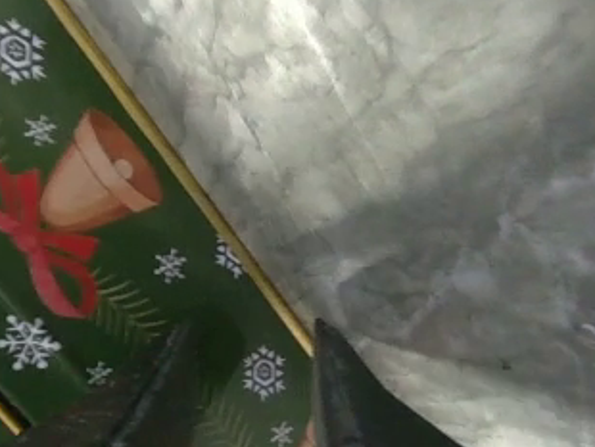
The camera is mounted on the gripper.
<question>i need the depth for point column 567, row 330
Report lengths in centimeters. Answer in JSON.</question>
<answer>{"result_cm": 10.7}</answer>
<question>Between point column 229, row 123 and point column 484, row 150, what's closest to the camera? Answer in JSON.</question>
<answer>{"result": "point column 484, row 150"}</answer>
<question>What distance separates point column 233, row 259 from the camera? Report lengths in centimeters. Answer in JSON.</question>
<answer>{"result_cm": 15.3}</answer>
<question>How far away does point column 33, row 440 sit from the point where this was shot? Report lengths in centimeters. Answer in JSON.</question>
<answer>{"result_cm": 8.7}</answer>
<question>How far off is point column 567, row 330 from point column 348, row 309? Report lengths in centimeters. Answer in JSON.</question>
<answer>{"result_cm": 5.0}</answer>
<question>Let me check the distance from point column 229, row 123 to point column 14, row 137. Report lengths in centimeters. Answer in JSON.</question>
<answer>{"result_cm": 3.7}</answer>
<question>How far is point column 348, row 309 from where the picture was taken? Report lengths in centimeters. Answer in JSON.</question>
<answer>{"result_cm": 14.8}</answer>
